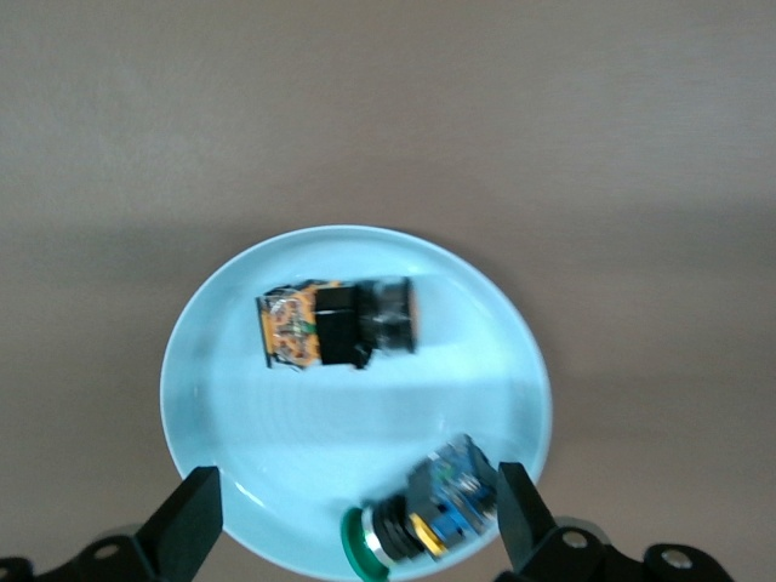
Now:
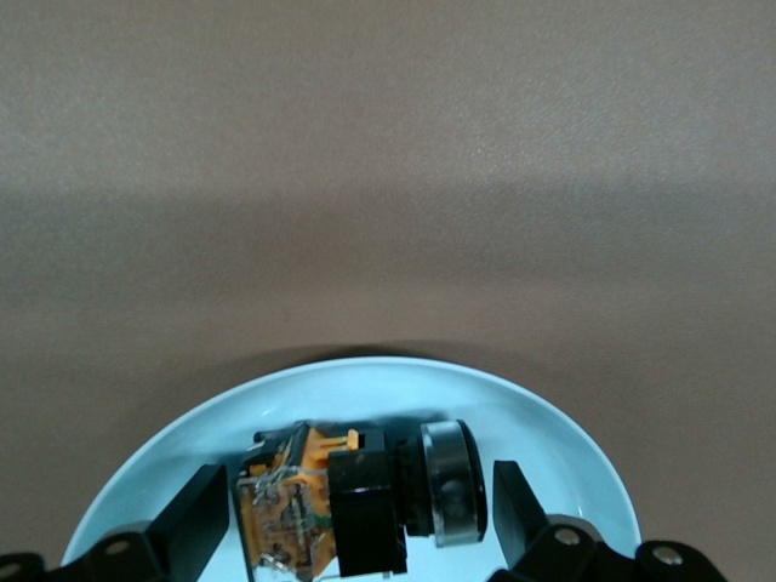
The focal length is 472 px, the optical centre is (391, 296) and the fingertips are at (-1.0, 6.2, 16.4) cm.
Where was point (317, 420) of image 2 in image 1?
[317, 279]
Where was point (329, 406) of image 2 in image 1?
[325, 268]
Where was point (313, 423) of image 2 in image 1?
[314, 280]
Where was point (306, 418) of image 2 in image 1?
[310, 278]
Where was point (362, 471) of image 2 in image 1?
[336, 298]
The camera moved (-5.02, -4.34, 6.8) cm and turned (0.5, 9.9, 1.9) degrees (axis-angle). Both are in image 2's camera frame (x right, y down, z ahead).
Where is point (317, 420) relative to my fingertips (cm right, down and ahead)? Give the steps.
In image 1: (317, 279)
Lens distortion: small
With the camera's turn undone = (317, 279) rotated by (-0.5, -9.9, -1.9) degrees = (230, 286)
Disparity in y = 286 - 420 = -134 px
Pixels from centre = 286 - 296 = -10 px
Depth = (focal length * move down - pixels from centre * move ahead) / disparity = (472 * (-4.34) - (-10) * 6.8) / (-134) = (-2048.48 - (-68)) / (-134) = -1980.48 / (-134) = 14.8 cm
Right of the camera = (x - centre x) * depth / focal length = (317 - 391) * 14.8 / 472 = -2.3 cm
Down from the camera = (y - centre y) * depth / focal length = (420 - 296) * 14.8 / 472 = 3.9 cm
Offset = (right, down, depth) - fingertips = (-2.3, 3.9, 14.8) - (-1.0, 6.2, 16.4) = (-1.3, -2.3, -1.6) cm
Would closing now pinch that exact spot? no
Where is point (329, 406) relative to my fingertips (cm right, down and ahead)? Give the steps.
In image 1: (325, 268)
Lens distortion: small
With the camera's turn undone = (325, 268) rotated by (-0.5, -9.9, -1.9) degrees = (238, 275)
Disparity in y = 275 - 406 = -131 px
Pixels from centre = 275 - 296 = -21 px
Depth = (focal length * move down - pixels from centre * move ahead) / disparity = (472 * (-4.34) - (-21) * 6.8) / (-131) = (-2048.48 - (-142.8)) / (-131) = -1905.68 / (-131) = 14.5 cm
Right of the camera = (x - centre x) * depth / focal length = (329 - 391) * 14.5 / 472 = -1.9 cm
Down from the camera = (y - centre y) * depth / focal length = (406 - 296) * 14.5 / 472 = 3.4 cm
Offset = (right, down, depth) - fingertips = (-1.9, 3.4, 14.5) - (-1.0, 6.2, 16.4) = (-0.9, -2.8, -1.9) cm
Would closing now pinch that exact spot? no
